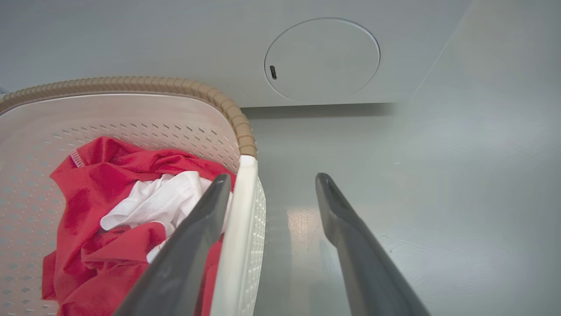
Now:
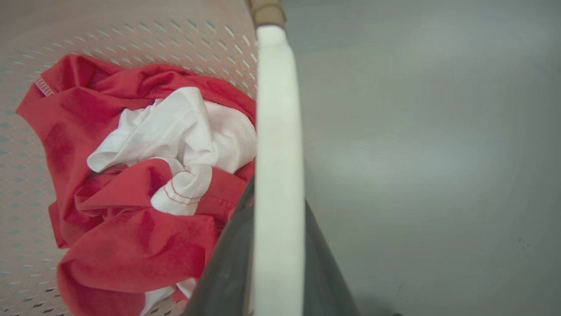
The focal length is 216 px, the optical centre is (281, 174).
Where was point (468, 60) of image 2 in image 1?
[472, 272]
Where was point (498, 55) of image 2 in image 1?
[514, 266]
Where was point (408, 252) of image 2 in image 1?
out of view
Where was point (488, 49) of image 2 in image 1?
[498, 256]
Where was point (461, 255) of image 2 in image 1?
out of view
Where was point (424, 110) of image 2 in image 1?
out of view
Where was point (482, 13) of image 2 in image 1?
[480, 200]
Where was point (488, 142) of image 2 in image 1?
out of view
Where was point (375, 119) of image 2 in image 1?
out of view
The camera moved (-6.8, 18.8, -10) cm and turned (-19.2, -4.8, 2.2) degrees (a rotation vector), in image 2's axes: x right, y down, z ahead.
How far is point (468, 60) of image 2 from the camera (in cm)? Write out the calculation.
Same point in image 1: (472, 272)
Lens distortion: too large to triangulate
Estimated depth ≈ 30.9 cm
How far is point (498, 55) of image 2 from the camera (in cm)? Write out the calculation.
Same point in image 1: (514, 266)
Lens distortion: too large to triangulate
Estimated depth ≈ 29.9 cm
